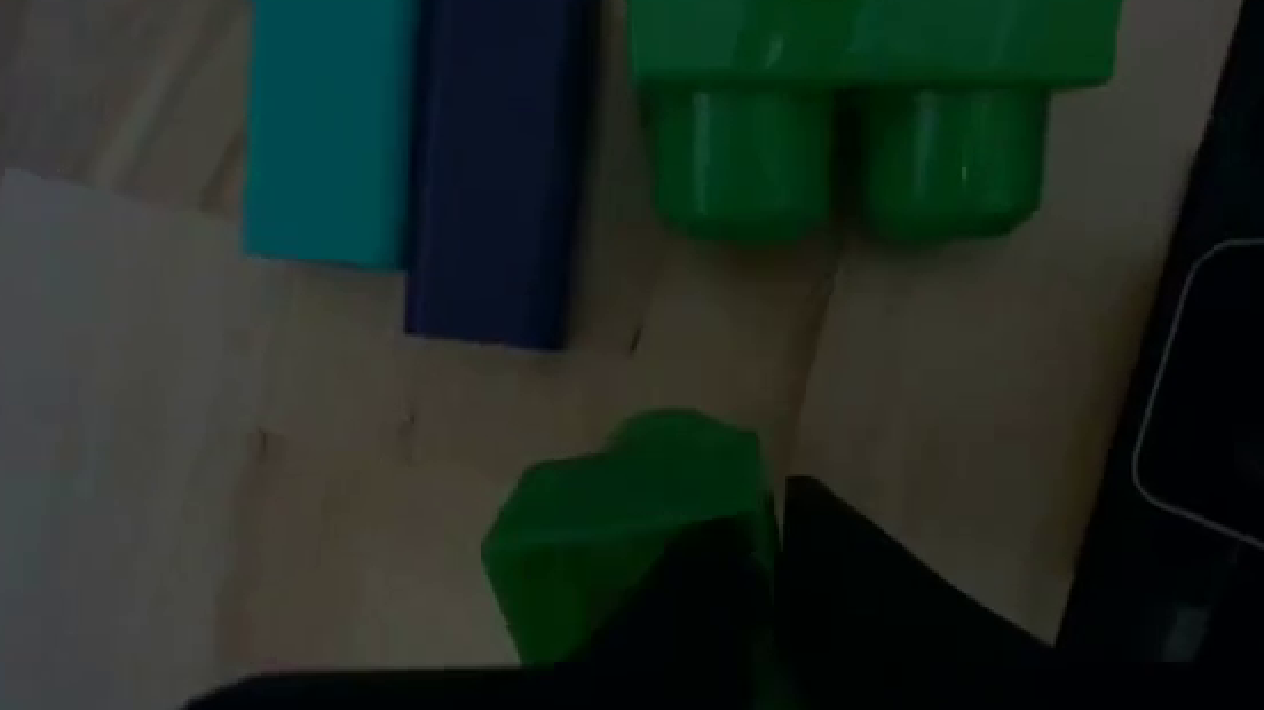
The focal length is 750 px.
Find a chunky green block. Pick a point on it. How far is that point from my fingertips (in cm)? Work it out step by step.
Where the fingertips would meet: at (775, 514), depth ≈ 11.0 cm
Chunky green block: at (937, 46), depth ≈ 9.7 cm
Ahead = object depth - fingertip depth = 9.7 - 11.0 = -1.3 cm
Right of the fingertips ≈ 2.0 cm
Down from the fingertips ≈ -6.3 cm
Straight-line distance = √(ahead² + right² + down²) = √((-1.3)² + 2.0² + (-6.3)²) = 6.7 cm
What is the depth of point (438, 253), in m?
0.11
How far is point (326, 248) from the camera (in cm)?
11.4
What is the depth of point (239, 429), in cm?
13.0
